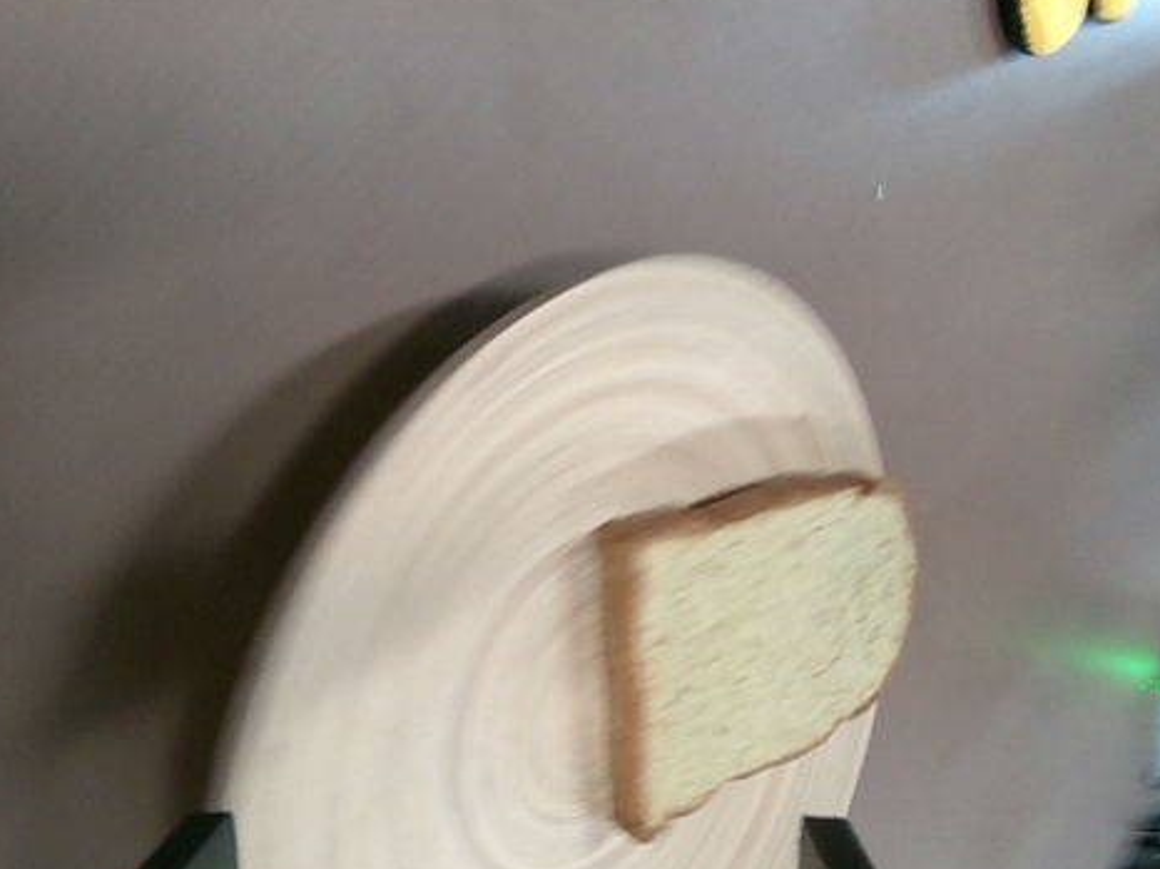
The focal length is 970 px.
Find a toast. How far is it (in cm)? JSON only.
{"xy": [757, 641], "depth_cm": 35.0}
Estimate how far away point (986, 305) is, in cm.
55.1
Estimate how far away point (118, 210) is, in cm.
20.5
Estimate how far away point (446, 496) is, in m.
0.26
